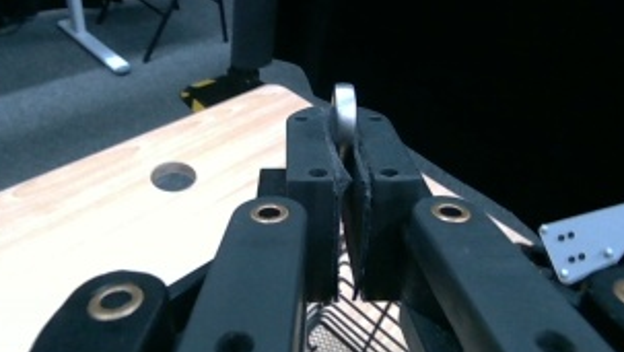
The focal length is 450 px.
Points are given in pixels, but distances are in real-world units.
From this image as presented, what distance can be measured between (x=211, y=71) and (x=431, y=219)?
195.5 cm

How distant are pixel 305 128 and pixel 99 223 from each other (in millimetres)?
399

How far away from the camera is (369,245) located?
0.088 m

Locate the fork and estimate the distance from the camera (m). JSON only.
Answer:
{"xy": [344, 110], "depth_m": 0.104}

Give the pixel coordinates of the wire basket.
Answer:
(355, 332)

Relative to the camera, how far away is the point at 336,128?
0.342 ft

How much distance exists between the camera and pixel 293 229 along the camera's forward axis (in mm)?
72

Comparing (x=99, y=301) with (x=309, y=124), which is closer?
(x=99, y=301)

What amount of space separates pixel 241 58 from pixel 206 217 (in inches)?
49.46

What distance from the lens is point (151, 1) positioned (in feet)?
7.607

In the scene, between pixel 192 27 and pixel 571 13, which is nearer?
pixel 571 13

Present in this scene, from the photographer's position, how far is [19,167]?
1325 mm

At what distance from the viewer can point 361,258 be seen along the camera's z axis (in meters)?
0.090

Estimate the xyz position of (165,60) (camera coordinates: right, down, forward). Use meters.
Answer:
(-0.641, -0.506, 1.924)

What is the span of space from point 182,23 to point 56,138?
1.016 metres

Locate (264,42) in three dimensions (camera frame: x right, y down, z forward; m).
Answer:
(-0.171, -0.484, 1.592)

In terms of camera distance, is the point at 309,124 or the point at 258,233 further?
the point at 309,124

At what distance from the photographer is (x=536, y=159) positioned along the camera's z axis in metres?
1.096

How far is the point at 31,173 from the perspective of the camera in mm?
1321
